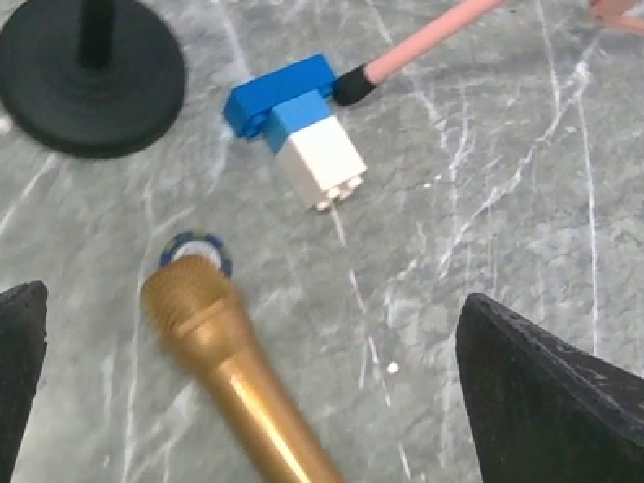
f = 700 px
### Which is at a greater distance from the camera, the point at x=534, y=148 or the point at x=459, y=438?
point at x=534, y=148

### Please tell me the depth of the point at x=586, y=199 as seen from the camera. (in millimeters)
498

### If you stretched a string from the point at x=459, y=438 straight to the point at x=446, y=51, how long would it be (millimeters)?
262

### In terms of distance to the camera, which is greater: the point at x=275, y=457 or the point at x=350, y=64?
point at x=350, y=64

### The point at x=446, y=51: how much farther than the point at x=391, y=288 (millimeters)?
73

### Please compute the straight-line distance between the point at x=391, y=288 and the point at x=534, y=148. (in millimeters)
158

